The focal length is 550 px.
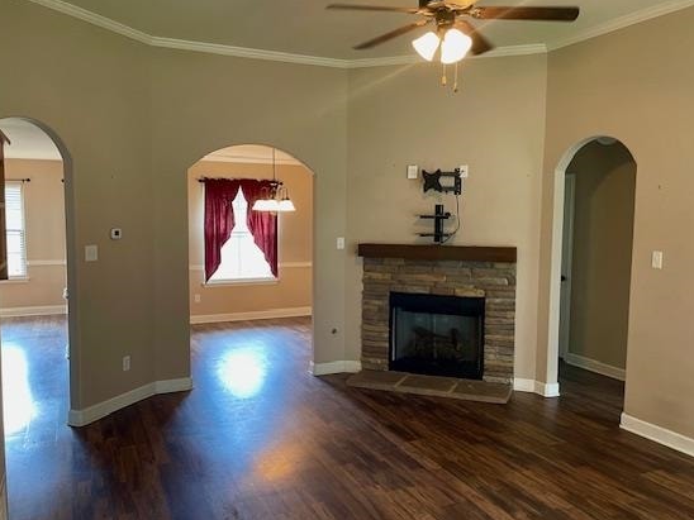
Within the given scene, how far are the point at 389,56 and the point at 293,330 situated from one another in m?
4.09

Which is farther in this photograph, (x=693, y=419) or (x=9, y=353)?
(x=9, y=353)

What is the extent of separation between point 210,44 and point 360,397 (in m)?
3.35

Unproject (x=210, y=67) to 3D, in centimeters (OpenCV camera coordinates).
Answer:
(-120, -170, 486)

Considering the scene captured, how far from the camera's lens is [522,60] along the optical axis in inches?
190

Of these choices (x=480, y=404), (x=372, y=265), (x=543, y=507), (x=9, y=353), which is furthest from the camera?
(x=9, y=353)

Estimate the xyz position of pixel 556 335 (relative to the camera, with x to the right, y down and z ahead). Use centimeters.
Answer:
(188, 68, 488)

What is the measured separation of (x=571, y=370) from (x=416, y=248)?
2.16 meters

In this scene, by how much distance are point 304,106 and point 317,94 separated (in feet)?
0.60

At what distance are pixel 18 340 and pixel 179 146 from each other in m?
4.21

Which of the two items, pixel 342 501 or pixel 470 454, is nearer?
pixel 342 501

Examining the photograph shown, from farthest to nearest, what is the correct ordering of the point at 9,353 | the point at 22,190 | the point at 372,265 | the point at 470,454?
1. the point at 22,190
2. the point at 9,353
3. the point at 372,265
4. the point at 470,454

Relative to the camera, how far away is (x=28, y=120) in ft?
12.4

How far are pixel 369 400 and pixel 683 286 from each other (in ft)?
8.42

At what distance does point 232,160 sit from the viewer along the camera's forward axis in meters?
8.41

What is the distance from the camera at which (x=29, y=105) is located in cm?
373

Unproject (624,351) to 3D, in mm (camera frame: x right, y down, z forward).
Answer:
(2724, 893, 5338)

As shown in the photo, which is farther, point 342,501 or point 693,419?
point 693,419

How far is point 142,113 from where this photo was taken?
4.59 m

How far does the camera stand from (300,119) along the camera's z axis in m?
5.25

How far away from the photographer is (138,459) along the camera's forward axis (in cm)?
359

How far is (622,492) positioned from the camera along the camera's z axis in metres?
3.17

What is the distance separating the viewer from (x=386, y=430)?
4092 mm
